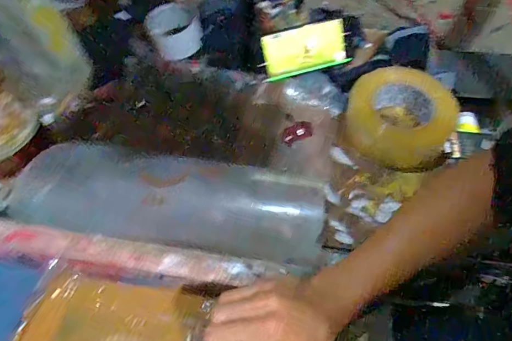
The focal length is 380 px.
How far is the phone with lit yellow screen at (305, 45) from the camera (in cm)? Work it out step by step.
Opposite edges: (263, 59), (345, 39)
True size ~ 13.2 cm
Size in the image = sqrt((345 - 263)**2 + (59 - 39)**2) = 84 px
Depth = focal length * true size / size in the image = 380 * 13.2 / 84 = 59.7 cm
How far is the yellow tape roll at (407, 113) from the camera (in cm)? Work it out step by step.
Opposite edges: (342, 119), (459, 119)
True size ~ 16.8 cm
Size in the image = 459 - 342 = 117 px
Depth = focal length * true size / size in the image = 380 * 16.8 / 117 = 54.6 cm
